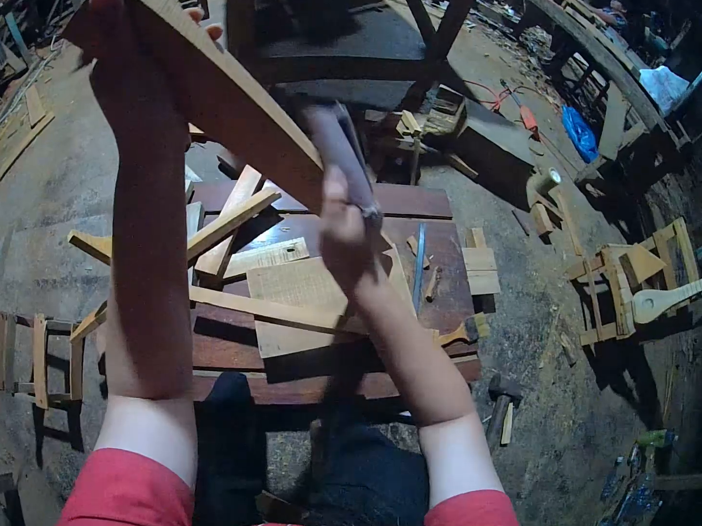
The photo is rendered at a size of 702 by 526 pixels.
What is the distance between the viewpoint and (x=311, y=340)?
1.695ft

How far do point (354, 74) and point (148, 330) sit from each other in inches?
47.46

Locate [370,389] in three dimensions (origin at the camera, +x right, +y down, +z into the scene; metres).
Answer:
(0.042, 0.255, 0.561)

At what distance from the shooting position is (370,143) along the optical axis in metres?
0.873

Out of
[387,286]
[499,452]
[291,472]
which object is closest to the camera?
[387,286]

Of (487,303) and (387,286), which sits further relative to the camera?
(487,303)

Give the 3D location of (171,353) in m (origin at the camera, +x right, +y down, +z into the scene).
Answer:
(-0.135, 0.070, 0.188)

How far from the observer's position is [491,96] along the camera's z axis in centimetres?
126.6

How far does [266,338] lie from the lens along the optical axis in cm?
50.1

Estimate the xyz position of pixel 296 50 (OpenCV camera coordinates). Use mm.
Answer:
(-222, -958, 1068)

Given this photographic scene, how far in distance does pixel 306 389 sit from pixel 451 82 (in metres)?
1.481

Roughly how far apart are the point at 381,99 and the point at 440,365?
38.56 inches

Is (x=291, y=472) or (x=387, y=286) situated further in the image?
(x=291, y=472)

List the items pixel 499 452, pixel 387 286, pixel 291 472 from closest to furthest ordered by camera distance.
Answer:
pixel 387 286
pixel 291 472
pixel 499 452

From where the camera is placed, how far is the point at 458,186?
3.127ft

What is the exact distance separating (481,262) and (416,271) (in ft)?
0.778

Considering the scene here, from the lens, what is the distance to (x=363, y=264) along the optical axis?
0.881 ft

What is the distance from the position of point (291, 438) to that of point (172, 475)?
1.667ft

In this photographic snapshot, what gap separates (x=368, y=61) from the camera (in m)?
1.076

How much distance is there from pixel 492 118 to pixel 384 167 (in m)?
0.470

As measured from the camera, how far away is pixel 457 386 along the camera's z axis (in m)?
0.281

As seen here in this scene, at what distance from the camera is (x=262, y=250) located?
0.619 meters

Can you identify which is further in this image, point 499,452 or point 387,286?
point 499,452
